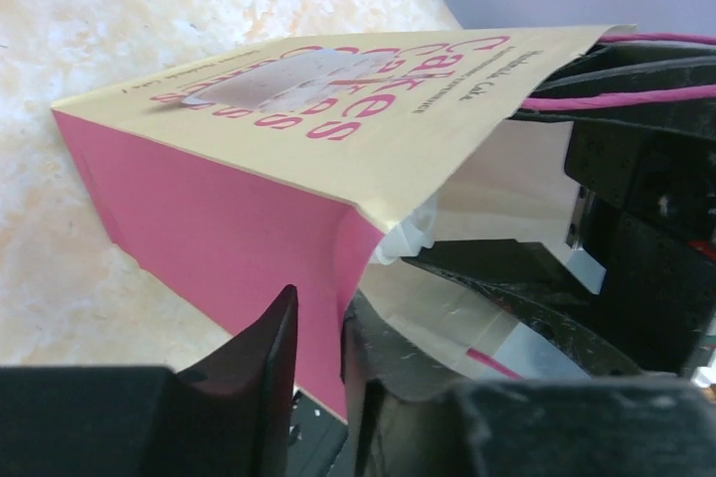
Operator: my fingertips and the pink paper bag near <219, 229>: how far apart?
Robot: 4.9 centimetres
